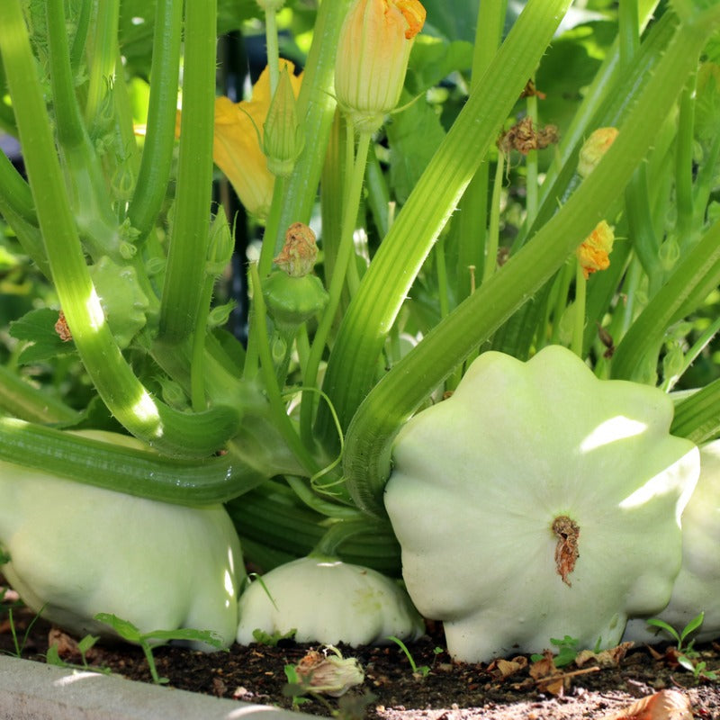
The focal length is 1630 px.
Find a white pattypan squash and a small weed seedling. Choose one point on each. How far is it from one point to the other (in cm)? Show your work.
White pattypan squash: pixel (539, 505), depth ~ 91.7 cm
Small weed seedling: pixel (156, 634), depth ~ 94.4 cm
Gap across the image ~ 23.2 cm
Depth gap = 94.4 - 91.7 = 2.7 cm
Distance = sqrt(gap across the image**2 + depth gap**2) = sqrt(23.2**2 + 2.7**2) = 23.4 cm
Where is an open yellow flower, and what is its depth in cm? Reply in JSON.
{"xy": [247, 142], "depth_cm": 102.5}
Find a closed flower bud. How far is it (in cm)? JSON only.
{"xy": [283, 130], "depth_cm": 91.2}
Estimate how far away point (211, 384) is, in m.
0.974
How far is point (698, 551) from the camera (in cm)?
96.5
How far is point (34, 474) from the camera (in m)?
0.986
